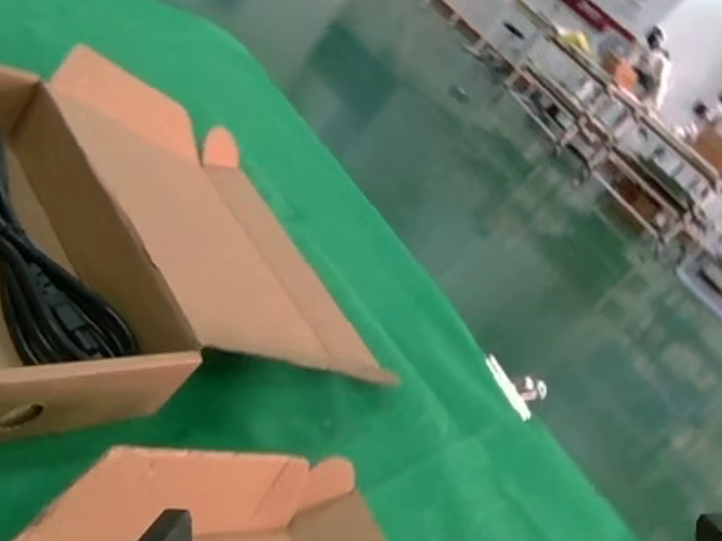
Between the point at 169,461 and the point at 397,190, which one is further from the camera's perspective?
the point at 397,190

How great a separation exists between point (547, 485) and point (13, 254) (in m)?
0.439

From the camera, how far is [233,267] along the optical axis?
0.540m

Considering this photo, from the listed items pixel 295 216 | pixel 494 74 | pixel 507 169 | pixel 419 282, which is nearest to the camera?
pixel 295 216

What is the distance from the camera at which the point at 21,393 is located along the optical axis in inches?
12.79

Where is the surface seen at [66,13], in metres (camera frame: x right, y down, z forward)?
(-0.283, -0.248, 0.702)

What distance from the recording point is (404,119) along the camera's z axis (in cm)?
375.7

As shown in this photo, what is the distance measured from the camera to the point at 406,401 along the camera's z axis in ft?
1.878

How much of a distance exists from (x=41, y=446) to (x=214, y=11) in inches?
131.56

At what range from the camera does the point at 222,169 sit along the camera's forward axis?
2.185ft

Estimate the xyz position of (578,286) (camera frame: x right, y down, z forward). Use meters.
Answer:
(1.039, 0.074, 3.353)

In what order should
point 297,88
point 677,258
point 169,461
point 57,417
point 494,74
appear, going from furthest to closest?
point 494,74, point 677,258, point 297,88, point 57,417, point 169,461

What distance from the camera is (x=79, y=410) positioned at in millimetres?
366

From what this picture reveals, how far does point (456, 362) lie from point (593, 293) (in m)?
2.900

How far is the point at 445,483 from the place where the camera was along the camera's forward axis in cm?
52.6

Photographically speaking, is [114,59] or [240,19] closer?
[114,59]

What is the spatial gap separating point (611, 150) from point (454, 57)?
4.505ft

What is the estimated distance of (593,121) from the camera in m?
5.183

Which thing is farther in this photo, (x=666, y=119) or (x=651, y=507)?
(x=666, y=119)

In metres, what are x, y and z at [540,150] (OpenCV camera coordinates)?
(1.250, -0.835, 4.880)

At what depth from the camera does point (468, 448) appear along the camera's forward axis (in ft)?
1.886

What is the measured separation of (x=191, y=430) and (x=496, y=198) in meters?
3.357

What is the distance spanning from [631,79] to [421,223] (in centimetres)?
301.1
